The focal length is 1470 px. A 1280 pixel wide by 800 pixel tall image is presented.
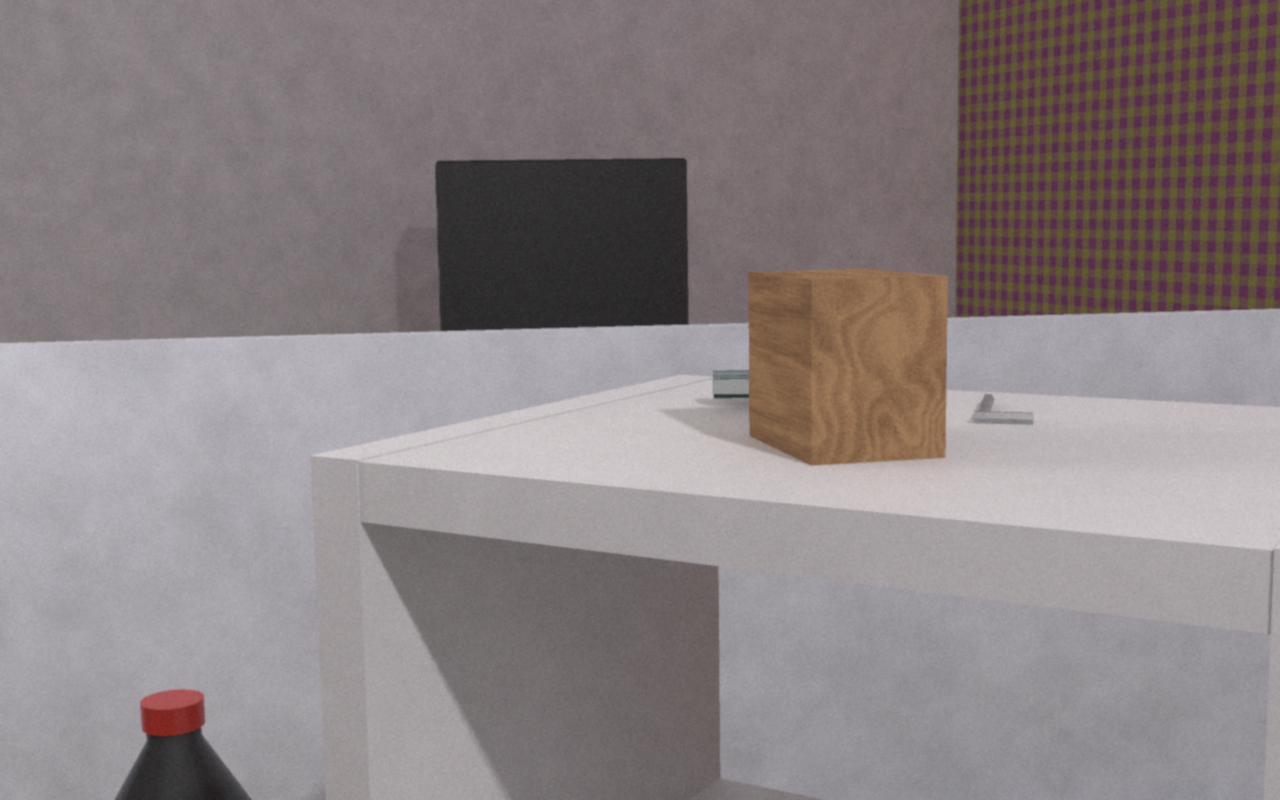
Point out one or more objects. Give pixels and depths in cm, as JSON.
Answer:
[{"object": "hex key", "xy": [1000, 417], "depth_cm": 46.0}]

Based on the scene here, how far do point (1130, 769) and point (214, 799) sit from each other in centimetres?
64.1

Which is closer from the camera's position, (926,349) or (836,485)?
(836,485)

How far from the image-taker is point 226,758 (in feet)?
3.083

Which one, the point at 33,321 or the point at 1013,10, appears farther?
the point at 1013,10

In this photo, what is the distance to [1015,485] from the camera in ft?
1.185

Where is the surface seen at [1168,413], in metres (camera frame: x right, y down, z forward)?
(0.171, 0.004, 0.478)

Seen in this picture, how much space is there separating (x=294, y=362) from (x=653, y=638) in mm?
431

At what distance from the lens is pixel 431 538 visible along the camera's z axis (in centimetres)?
44.0

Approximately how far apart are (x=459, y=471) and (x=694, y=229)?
2.979m

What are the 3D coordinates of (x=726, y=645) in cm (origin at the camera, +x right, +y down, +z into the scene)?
(5.7, 16.3, 97.9)

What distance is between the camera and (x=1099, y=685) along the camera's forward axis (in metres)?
1.022

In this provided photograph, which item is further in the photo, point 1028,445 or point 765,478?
point 1028,445

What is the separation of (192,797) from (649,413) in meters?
0.352

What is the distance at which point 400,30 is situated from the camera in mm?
3009

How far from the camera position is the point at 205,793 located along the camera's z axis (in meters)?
0.707

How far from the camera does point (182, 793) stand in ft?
2.301

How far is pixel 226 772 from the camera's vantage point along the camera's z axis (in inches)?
28.56
